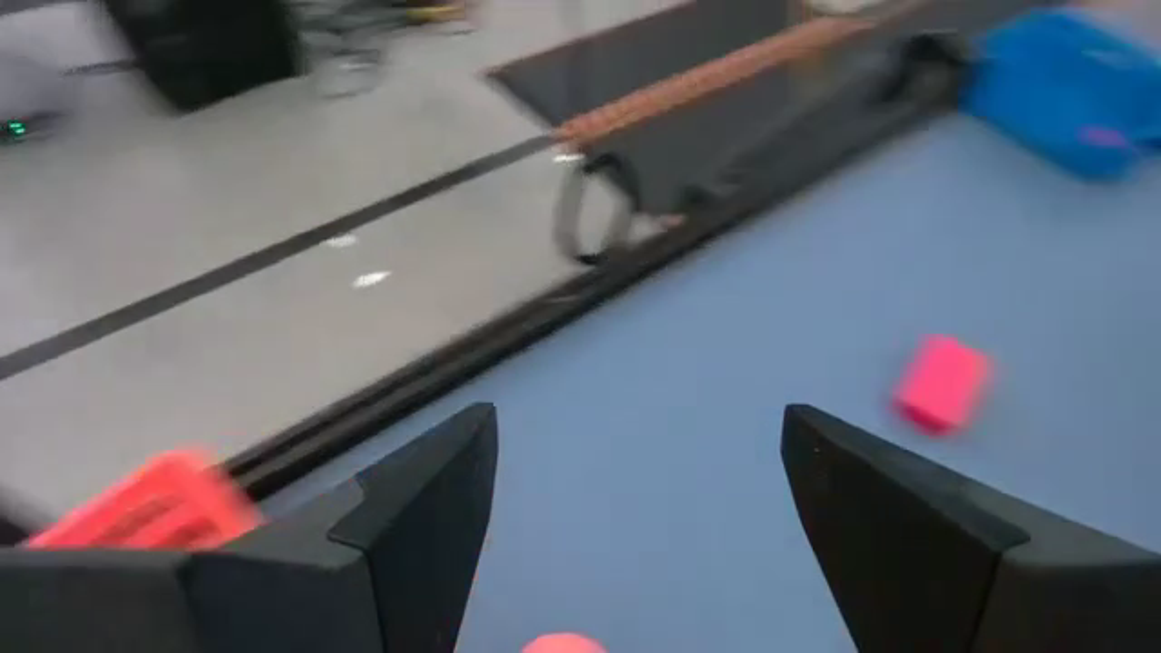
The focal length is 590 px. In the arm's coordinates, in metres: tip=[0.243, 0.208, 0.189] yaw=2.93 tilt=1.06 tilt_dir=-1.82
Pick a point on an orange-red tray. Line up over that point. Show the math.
Orange-red tray: at (155, 505)
Where the gripper would land: below the picture
Gap right in the picture ≈ -0.182 m
Gap up in the picture ≈ 0.047 m
Picture right, in the arm's axes = (cos(yaw), sin(yaw)) = (cos(2.93), sin(2.93)) = (-0.978, 0.210)
Picture up, in the arm's axes = (-sin(yaw), cos(yaw)) = (-0.210, -0.978)
Move = gap right × picture right + gap up × picture up = -0.182 × (-0.978, 0.210) + 0.047 × (-0.210, -0.978) = (0.168, -0.084) m
New position = tip + move = (0.243, 0.208) + (0.168, -0.084) = (0.411, 0.124) m
Distance to move = √(0.168² + (-0.084)²) = 0.188 m
Already lined up (within 0.02 m)? 0.188 ≥ 0.02, so no
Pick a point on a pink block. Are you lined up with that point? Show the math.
Pink block: at (940, 380)
Where the gripper would land: below the picture
Gap right in the picture ≈ 0.204 m
Gap up in the picture ≈ 0.141 m
Picture right, in the arm's axes = (cos(yaw), sin(yaw)) = (cos(2.93), sin(2.93)) = (-0.978, 0.210)
Picture up, in the arm's axes = (-sin(yaw), cos(yaw)) = (-0.210, -0.978)
Move = gap right × picture right + gap up × picture up = 0.204 × (-0.978, 0.210) + 0.141 × (-0.210, -0.978) = (-0.229, -0.095) m
New position = tip + move = (0.243, 0.208) + (-0.229, -0.095) = (0.014, 0.113) m
Distance to move = √((-0.229)² + (-0.095)²) = 0.248 m
Lined up (within 0.02 m)? 0.248 ≥ 0.02, so no
